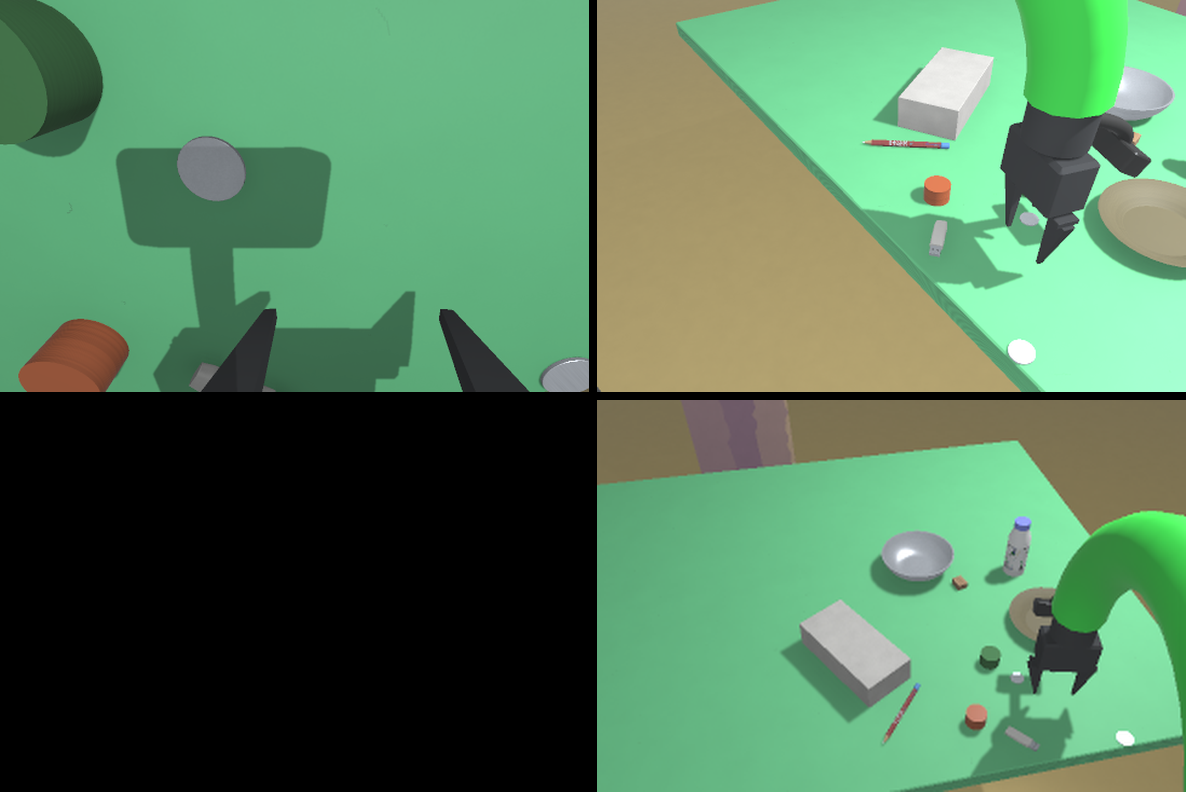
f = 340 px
[request] Is the coin located at (211, 168) to the gripper's left or to its right?
[reply] left
[request] How far does the hand need to go straight ahead to be even with the coin located at (211, 168)? (in cm)
[reply] 1.9
